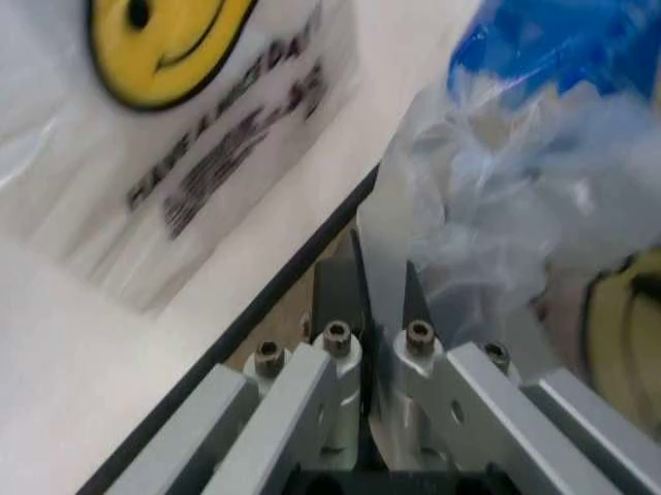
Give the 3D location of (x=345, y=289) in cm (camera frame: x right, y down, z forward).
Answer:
(0.6, 1.0, 11.5)

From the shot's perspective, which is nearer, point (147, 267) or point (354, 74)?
point (147, 267)

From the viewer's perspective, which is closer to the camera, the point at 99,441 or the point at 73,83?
the point at 73,83

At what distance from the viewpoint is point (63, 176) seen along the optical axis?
211 mm

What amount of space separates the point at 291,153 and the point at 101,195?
0.615 ft

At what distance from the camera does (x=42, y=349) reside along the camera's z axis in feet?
0.997

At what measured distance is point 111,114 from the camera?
21.1 cm

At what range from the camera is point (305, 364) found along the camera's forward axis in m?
0.080

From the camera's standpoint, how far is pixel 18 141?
0.611 feet

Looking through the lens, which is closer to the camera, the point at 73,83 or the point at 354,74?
the point at 73,83

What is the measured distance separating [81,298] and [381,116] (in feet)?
1.327

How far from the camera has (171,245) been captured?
310 mm

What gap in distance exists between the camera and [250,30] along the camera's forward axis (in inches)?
9.99

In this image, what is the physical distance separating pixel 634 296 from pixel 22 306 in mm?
431

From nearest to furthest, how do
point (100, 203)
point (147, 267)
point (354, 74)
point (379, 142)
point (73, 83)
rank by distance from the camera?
point (73, 83)
point (100, 203)
point (147, 267)
point (354, 74)
point (379, 142)

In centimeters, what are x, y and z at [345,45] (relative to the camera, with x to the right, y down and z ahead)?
(1.8, -15.9, 34.9)

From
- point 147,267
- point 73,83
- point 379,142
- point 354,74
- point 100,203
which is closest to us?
point 73,83

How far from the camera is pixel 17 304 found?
26.4 cm

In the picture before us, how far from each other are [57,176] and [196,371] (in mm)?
356

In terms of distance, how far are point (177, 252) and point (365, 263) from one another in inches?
9.75

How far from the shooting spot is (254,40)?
261 mm

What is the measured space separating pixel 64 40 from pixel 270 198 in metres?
0.250

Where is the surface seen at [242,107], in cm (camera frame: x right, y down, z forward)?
(-7.4, -9.1, 28.7)
